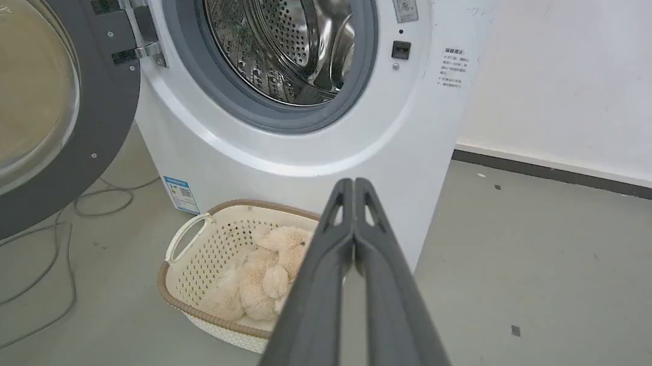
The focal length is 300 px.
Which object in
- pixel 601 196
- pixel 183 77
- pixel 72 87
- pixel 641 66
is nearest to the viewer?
pixel 72 87

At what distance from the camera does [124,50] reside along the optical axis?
1.524ft

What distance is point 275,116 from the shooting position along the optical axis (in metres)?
0.532

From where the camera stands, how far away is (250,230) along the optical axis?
2.199ft

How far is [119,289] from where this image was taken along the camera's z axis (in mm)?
658

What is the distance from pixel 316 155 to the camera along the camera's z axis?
0.533 meters

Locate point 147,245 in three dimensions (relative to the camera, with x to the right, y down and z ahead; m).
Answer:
(-0.427, 0.149, 0.749)

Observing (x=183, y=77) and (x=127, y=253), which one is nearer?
(x=183, y=77)

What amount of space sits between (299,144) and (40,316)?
0.623 meters

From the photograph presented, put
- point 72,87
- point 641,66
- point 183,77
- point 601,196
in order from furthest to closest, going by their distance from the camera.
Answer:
point 601,196 → point 641,66 → point 183,77 → point 72,87

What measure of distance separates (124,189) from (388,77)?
33.72 inches

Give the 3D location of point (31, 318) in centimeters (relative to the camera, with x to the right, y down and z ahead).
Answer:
(-58.3, 26.8, 61.1)

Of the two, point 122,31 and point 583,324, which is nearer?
point 122,31

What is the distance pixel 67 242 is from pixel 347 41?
0.852m

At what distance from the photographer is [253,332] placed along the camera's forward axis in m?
0.420

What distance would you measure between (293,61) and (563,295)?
0.887m

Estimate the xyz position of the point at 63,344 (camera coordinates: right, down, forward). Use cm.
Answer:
(-48.6, 29.9, 57.3)

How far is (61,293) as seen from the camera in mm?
653

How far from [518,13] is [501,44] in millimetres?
79

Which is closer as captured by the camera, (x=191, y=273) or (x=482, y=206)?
(x=191, y=273)

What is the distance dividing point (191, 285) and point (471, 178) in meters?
0.817

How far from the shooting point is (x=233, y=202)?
62.9 cm

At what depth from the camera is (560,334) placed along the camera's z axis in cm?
55.7
